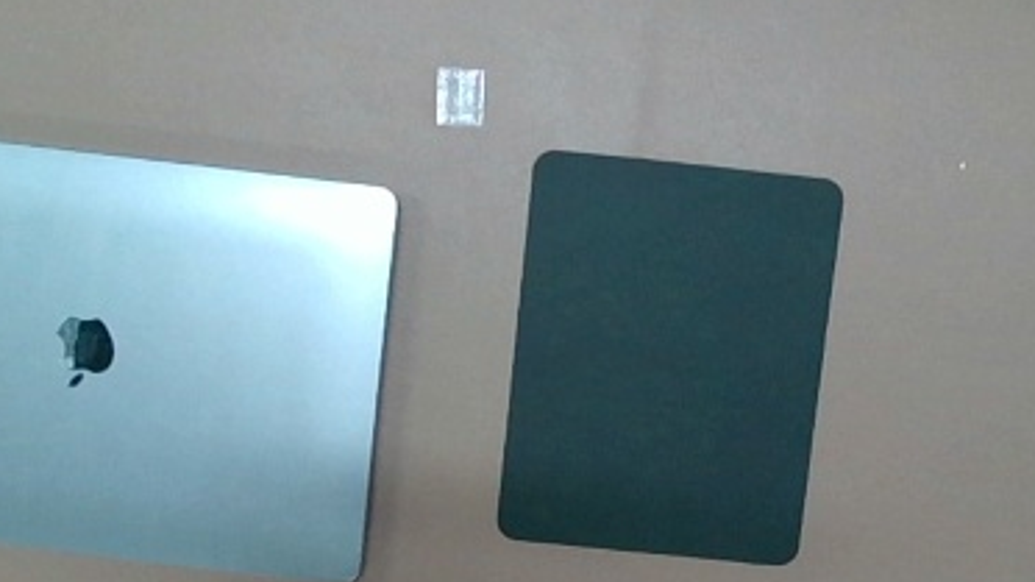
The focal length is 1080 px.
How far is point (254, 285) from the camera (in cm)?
56.2
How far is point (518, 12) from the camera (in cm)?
55.7
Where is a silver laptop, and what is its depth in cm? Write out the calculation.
Pixel: (90, 355)
Opposite edges: (65, 549), (111, 156)
Span in pixels = sqrt((111 - 65)^2 + (549 - 156)^2) = 396 px
True span: about 21.0 cm
Depth = focal length * true span / span in pixels = 1080 * 21.0 / 396 = 57.3 cm
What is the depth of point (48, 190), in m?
0.558
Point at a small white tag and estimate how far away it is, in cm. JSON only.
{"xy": [460, 84], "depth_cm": 56.0}
